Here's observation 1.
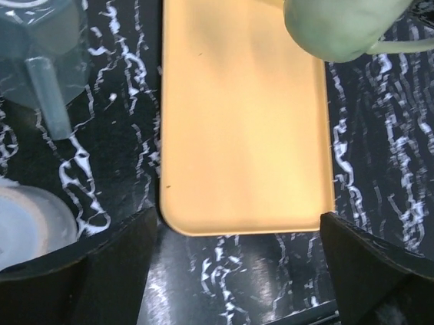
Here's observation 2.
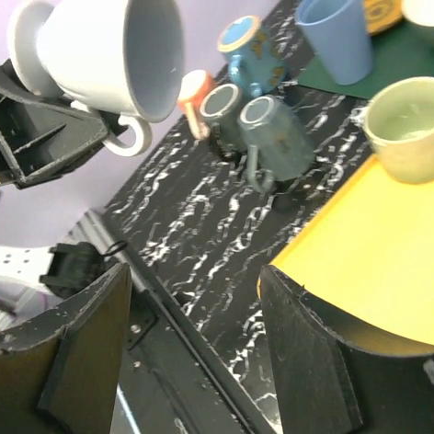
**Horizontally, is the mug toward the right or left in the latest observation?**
left

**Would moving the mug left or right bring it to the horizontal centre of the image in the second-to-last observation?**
left

